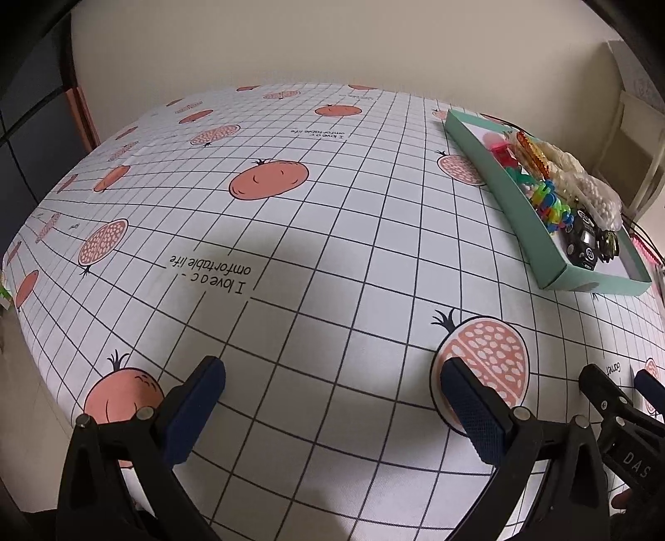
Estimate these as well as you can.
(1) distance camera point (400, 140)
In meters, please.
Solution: Close to 0.254 meters.
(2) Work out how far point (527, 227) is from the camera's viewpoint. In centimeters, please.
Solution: Its depth is about 14.7 centimeters.
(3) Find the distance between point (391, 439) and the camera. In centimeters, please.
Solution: Roughly 9.4 centimeters.
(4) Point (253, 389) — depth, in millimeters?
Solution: 107 millimeters or so.
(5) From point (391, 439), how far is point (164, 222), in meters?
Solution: approx 0.221 meters
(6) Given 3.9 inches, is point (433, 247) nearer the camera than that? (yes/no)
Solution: no
